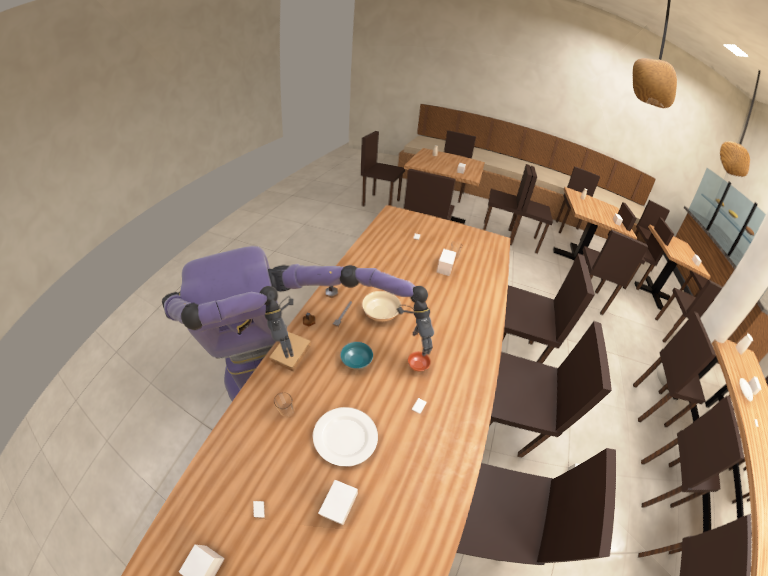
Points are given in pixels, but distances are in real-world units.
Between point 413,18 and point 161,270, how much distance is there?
17.405 ft

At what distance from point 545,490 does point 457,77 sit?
18.051 feet

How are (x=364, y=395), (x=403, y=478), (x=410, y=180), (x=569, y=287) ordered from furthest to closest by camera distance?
(x=410, y=180) > (x=569, y=287) > (x=364, y=395) > (x=403, y=478)

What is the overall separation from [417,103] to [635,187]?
4.243 meters

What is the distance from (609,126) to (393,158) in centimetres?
400.9

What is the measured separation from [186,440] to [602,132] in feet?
21.505

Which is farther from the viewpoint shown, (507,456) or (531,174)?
(531,174)

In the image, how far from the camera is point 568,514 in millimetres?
845

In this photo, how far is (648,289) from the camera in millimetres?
3036

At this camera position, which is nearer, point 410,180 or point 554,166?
point 410,180

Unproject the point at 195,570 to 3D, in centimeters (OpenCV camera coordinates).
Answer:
(-58.1, 87.0, 53.1)

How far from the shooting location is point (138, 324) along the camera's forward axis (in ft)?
7.163

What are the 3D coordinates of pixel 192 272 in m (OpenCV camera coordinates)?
(-0.823, -0.067, 1.150)

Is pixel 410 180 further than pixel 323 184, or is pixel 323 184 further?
pixel 323 184

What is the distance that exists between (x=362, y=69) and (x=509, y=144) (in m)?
2.971

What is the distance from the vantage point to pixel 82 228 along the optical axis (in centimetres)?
270.1

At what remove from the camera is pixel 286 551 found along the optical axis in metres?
0.708

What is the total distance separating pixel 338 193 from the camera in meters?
4.149

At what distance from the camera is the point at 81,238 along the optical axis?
2724 mm

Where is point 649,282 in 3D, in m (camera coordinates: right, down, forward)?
(3.672, -0.076, 3.157)

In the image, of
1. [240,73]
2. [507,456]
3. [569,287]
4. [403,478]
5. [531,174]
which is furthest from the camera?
[240,73]

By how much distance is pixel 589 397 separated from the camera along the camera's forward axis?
112.1 cm

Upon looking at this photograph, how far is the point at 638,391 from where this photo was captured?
198.6 cm
